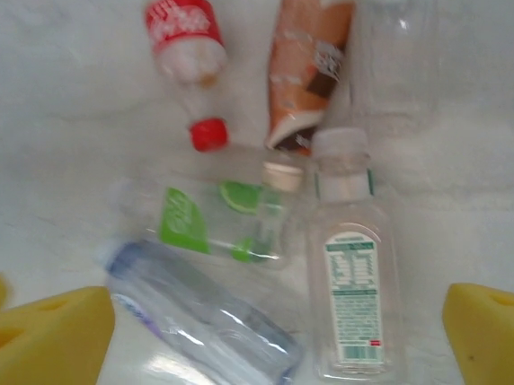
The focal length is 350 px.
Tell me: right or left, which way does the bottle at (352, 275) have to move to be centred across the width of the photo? left
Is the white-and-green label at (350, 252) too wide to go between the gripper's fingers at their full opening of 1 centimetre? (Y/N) Y
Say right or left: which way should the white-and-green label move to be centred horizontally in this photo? left
